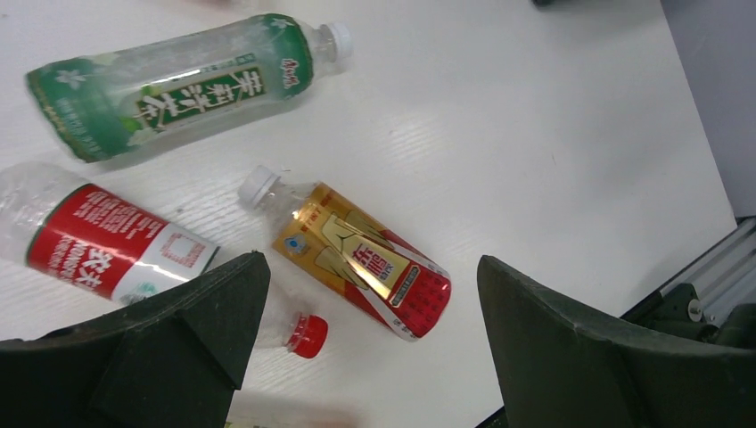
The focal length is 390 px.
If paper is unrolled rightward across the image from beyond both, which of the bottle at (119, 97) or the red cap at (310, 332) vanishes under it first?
the bottle
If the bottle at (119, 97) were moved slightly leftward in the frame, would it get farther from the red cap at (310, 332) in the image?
yes
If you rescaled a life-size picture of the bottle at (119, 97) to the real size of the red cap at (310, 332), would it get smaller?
yes
